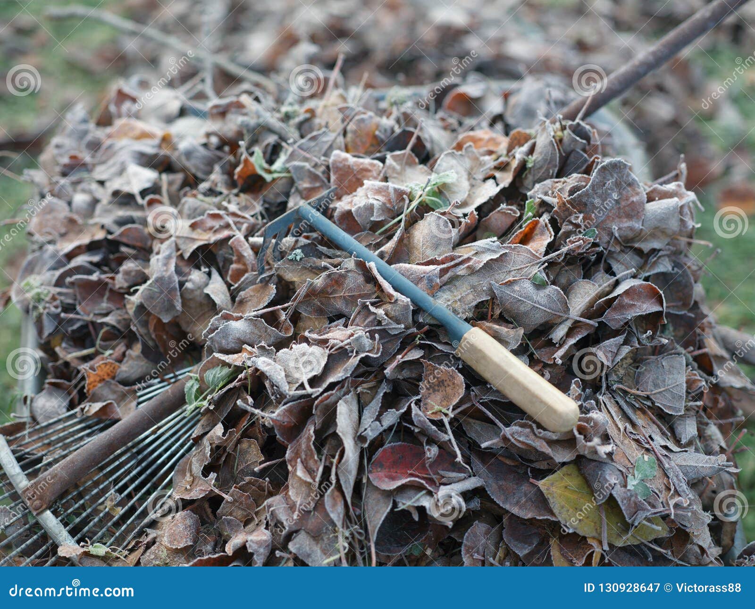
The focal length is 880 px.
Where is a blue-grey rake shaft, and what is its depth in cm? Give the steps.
Pixel: (387, 273)
Edge pixels: (300, 206), (464, 333)
Apparent span = sqrt((464 - 300)^2 + (333 - 206)^2) = 207 px
True span: about 15.9 cm
Depth = focal length * true span / apparent span = 880 * 15.9 / 207 = 67.6 cm
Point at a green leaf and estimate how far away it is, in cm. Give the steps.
Pixel: (588, 510)
Edge pixels: (540, 481), (664, 536)
Apparent span = sqrt((664 - 540)^2 + (536 - 481)^2) = 136 px
True span: about 9.7 cm
Depth = focal length * true span / apparent span = 880 * 9.7 / 136 = 62.8 cm
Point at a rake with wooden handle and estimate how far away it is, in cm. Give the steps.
Pixel: (457, 329)
Edge pixels: (291, 211), (574, 421)
Apparent span = sqrt((574 - 291)^2 + (421 - 211)^2) = 352 px
True span: about 25.3 cm
Depth = focal length * true span / apparent span = 880 * 25.3 / 352 = 63.2 cm
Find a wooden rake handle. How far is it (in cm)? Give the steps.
Pixel: (101, 447)
Edge pixels: (27, 503), (187, 379)
Apparent span = sqrt((187 - 27)^2 + (503 - 379)^2) = 202 px
True span: about 16.4 cm
Depth = focal length * true span / apparent span = 880 * 16.4 / 202 = 71.4 cm
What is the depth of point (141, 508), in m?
0.70
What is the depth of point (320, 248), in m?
0.73
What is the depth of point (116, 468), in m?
0.74
